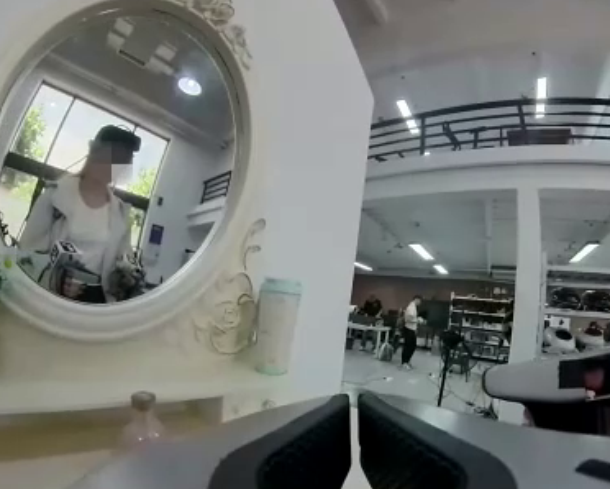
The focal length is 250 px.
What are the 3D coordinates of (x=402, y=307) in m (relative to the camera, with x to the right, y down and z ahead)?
(1.883, 1.228, 4.462)

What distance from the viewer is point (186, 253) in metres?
0.471

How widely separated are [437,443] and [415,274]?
4.964 m

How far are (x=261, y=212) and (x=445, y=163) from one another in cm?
263.8

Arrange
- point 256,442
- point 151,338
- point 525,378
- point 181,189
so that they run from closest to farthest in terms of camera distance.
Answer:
point 256,442 → point 525,378 → point 151,338 → point 181,189

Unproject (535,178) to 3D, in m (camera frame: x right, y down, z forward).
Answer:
(2.239, -0.748, 1.812)

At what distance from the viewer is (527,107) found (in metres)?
2.184

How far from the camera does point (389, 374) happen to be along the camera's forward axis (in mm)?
3526

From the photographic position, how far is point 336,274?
85.6cm

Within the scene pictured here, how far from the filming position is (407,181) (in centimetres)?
277.5

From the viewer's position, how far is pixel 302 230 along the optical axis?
0.709 m

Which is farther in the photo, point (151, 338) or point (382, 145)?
point (382, 145)

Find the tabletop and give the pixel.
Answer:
[15,471]

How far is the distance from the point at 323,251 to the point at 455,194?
234.5 cm

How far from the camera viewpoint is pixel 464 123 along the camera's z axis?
2714 mm

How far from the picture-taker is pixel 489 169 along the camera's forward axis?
214.8cm

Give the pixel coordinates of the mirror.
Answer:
[105,174]

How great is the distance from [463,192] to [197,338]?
2791 millimetres
